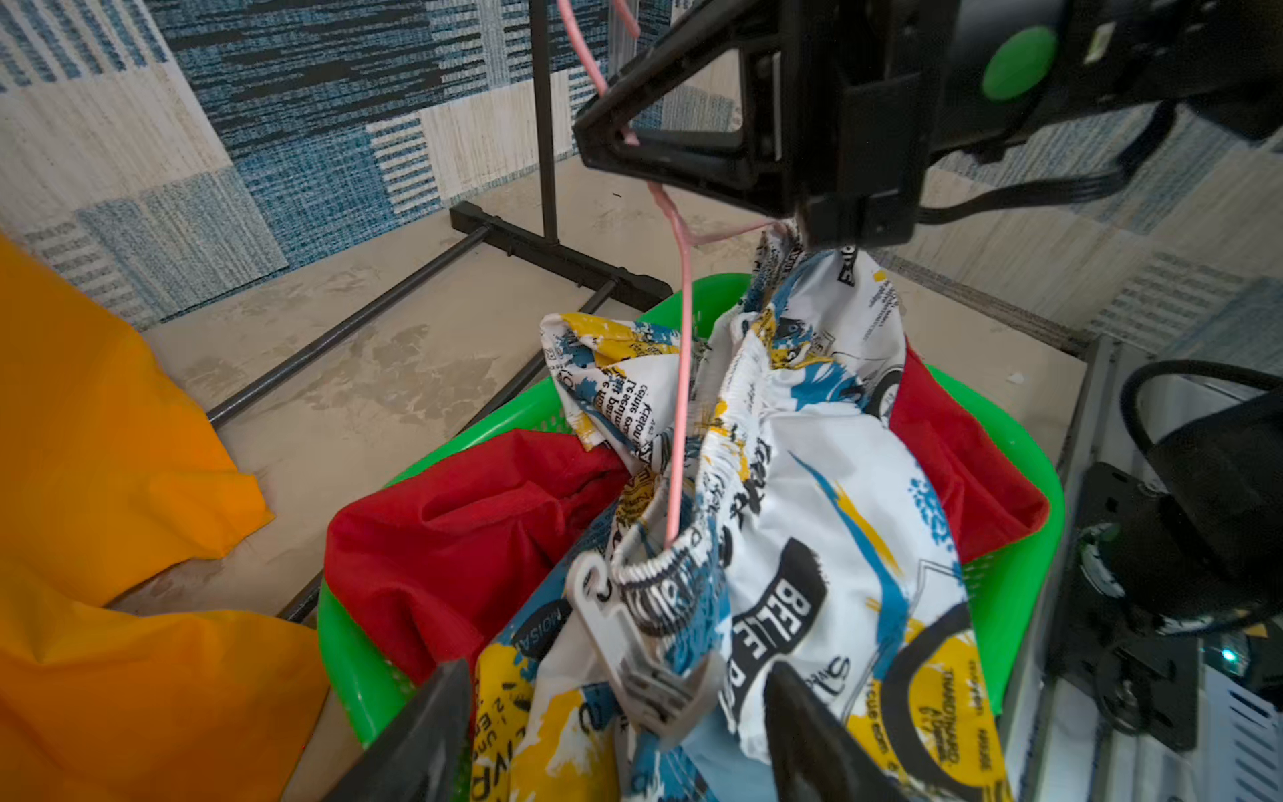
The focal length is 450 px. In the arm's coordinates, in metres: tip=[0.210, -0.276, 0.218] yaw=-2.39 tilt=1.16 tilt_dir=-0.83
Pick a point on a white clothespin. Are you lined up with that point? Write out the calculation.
White clothespin: at (648, 685)
Going straight down, the gripper lands at: (617, 676)
Gap right in the picture ≈ 0.008 m
Gap up in the picture ≈ -0.002 m
Picture right, in the arm's axes = (cos(yaw), sin(yaw)) = (cos(-2.39), sin(-2.39)) = (-0.731, -0.683)
Picture up, in the arm's axes = (-sin(yaw), cos(yaw)) = (0.683, -0.731)
Move = gap right × picture right + gap up × picture up = 0.008 × (-0.731, -0.683) + (-0.002) × (0.683, -0.731) = (-0.007, -0.004) m
New position = tip + move = (0.210, -0.276) + (-0.007, -0.004) = (0.203, -0.280) m
Distance to move = √((-0.007)² + (-0.004)²) = 0.008 m
Lined up (within 0.02 m)? 0.008 < 0.02, so yes
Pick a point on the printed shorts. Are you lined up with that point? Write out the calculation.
Printed shorts: at (797, 485)
Going straight down, the gripper lands at: (617, 676)
Gap right in the picture ≈ 0.076 m
Gap up in the picture ≈ 0.068 m
Picture right, in the arm's axes = (cos(yaw), sin(yaw)) = (cos(-2.39), sin(-2.39)) = (-0.731, -0.683)
Picture up, in the arm's axes = (-sin(yaw), cos(yaw)) = (0.683, -0.731)
Move = gap right × picture right + gap up × picture up = 0.076 × (-0.731, -0.683) + 0.068 × (0.683, -0.731) = (-0.009, -0.102) m
New position = tip + move = (0.210, -0.276) + (-0.009, -0.102) = (0.201, -0.378) m
Distance to move = √((-0.009)² + (-0.102)²) = 0.102 m
Lined up (within 0.02 m)? 0.102 ≥ 0.02, so no
